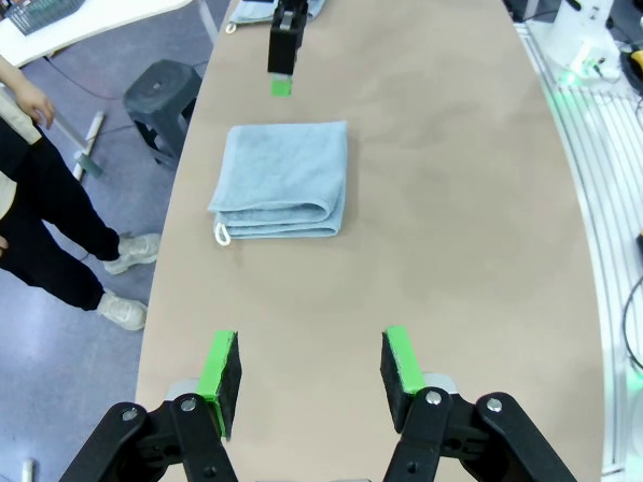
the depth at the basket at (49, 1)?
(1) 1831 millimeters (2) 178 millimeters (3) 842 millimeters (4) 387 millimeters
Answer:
(3)
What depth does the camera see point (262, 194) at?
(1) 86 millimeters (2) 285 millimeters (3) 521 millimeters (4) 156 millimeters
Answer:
(3)
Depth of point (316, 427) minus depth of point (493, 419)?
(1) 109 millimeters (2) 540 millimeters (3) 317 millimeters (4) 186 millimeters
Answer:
(3)
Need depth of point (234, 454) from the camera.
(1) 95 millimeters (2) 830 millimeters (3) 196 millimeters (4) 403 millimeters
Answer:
(4)
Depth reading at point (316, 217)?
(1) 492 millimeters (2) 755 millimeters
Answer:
(1)
